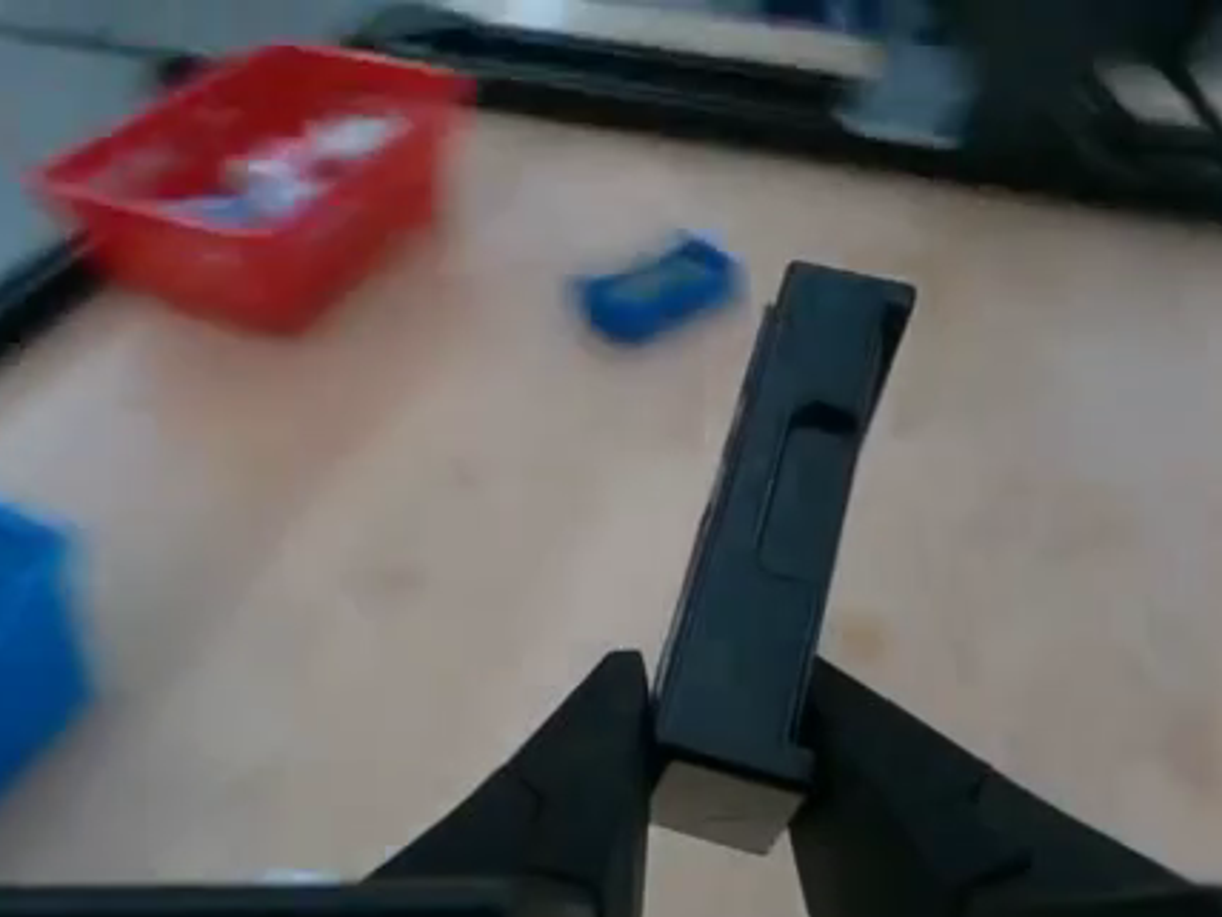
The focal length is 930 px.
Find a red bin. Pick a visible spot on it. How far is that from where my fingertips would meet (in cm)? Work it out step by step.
Where the fingertips would meet: pixel (706, 687), depth ≈ 11.0 cm
Red bin: pixel (255, 275), depth ≈ 34.5 cm
Ahead = object depth - fingertip depth = 34.5 - 11.0 = 23.5 cm
Right of the fingertips ≈ -14.7 cm
Down from the fingertips ≈ -11.2 cm
Distance = sqrt(ahead^2 + right^2 + down^2) = sqrt(23.5^2 + (-14.7)^2 + (-11.2)^2) = 29.9 cm
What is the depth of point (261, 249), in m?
0.34
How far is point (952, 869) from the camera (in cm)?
6.0
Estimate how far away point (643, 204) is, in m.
0.43
